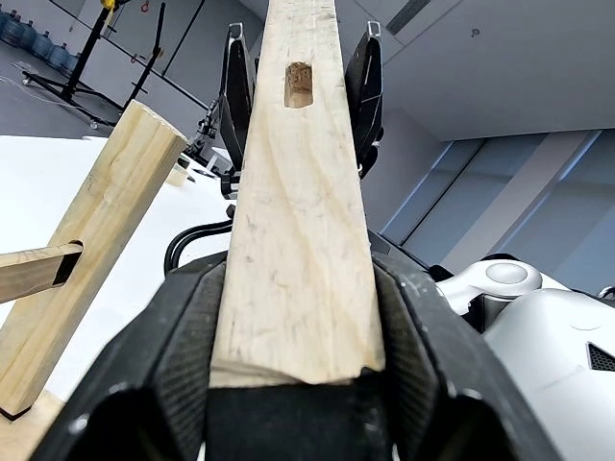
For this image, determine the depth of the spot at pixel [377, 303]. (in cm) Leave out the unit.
7.2
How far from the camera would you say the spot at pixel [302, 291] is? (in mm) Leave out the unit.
72
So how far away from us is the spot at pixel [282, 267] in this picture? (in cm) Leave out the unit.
7.5
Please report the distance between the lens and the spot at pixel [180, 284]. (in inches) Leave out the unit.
2.7
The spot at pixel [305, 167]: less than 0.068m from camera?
No
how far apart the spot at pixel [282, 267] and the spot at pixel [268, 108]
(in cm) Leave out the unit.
6.8
